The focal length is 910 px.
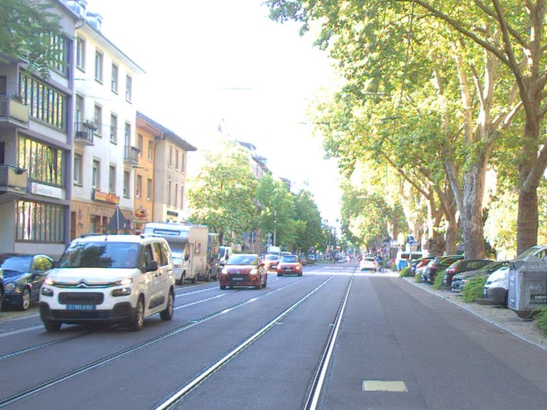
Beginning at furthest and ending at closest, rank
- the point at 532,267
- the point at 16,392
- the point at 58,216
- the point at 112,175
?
1. the point at 112,175
2. the point at 58,216
3. the point at 532,267
4. the point at 16,392

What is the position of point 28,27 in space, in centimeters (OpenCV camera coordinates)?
(-490, -341, 1927)

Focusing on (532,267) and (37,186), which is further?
(37,186)

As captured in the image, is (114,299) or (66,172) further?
(66,172)

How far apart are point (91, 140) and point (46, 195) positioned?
8.89m

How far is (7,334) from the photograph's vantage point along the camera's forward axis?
56.0 ft

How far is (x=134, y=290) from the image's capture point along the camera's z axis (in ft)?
58.3

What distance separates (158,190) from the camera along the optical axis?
71114 mm

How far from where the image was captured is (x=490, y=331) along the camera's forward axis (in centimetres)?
1921

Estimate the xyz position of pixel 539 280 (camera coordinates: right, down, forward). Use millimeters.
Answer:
(6806, 1835, 22681)

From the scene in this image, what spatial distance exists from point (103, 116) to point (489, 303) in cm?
3397

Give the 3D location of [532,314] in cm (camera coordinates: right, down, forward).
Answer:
(669, 270, 2289)

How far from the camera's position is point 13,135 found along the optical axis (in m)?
42.7

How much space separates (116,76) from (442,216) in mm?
26795

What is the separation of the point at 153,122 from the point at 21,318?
50.7 m

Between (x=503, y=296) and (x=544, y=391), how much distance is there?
17.6 m

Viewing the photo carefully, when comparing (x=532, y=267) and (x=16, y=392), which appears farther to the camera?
(x=532, y=267)

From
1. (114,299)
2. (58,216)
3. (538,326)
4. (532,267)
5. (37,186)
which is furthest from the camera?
(58,216)

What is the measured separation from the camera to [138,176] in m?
66.1

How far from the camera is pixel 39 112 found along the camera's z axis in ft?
152

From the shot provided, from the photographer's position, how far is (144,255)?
65.2 ft

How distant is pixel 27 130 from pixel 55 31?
80.8 feet

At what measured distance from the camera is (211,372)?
38.2 ft
